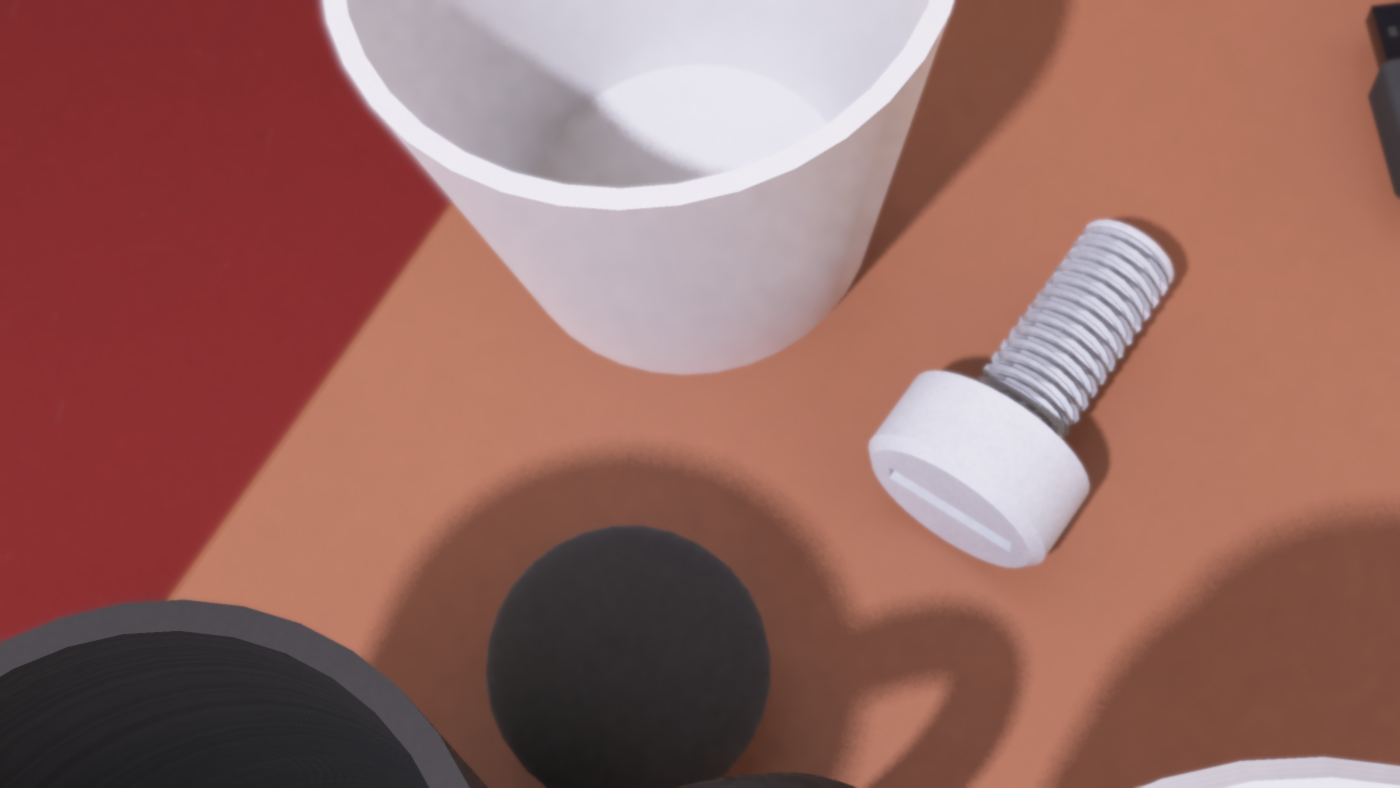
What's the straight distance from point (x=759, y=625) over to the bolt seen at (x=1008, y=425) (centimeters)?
~4.5 cm.
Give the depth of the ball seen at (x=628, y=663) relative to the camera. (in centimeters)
~24.2 cm.
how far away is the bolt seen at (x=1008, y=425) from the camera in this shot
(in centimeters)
~26.0 cm.
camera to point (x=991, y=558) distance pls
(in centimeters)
~27.8 cm.
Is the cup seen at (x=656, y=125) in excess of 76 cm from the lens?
No.
